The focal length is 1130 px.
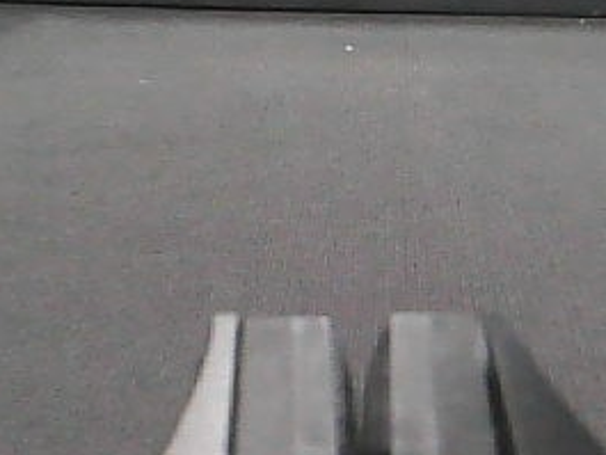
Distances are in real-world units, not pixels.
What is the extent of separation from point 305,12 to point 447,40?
0.138 m

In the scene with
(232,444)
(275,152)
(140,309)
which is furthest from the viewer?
(275,152)

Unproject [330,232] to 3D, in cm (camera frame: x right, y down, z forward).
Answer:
(1.3, 0.2, 55.3)

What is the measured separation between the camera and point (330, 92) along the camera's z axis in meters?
0.746

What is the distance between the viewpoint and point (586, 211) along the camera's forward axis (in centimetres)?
57.1

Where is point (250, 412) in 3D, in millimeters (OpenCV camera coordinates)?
(-4, 16, 100)

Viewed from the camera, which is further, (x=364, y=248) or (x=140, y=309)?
(x=364, y=248)

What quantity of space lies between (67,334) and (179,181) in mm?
161

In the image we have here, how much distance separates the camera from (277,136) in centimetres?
67.2

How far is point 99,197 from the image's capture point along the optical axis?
0.592 metres

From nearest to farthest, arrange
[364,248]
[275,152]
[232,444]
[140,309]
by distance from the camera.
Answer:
[232,444] < [140,309] < [364,248] < [275,152]

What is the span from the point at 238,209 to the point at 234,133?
109 millimetres

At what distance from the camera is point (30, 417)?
1.369 ft

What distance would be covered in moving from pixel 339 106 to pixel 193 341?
0.295 m

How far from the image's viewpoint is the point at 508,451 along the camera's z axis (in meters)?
0.095

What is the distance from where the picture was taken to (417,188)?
0.600 meters

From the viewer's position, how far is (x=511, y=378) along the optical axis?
0.106 meters

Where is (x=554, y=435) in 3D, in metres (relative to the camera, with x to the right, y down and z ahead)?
(0.021, 0.018, 0.098)

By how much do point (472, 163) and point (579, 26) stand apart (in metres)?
0.321

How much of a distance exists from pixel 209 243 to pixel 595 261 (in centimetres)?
18.1

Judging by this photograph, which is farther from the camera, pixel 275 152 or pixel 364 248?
pixel 275 152

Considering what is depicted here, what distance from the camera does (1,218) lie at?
0.573 meters
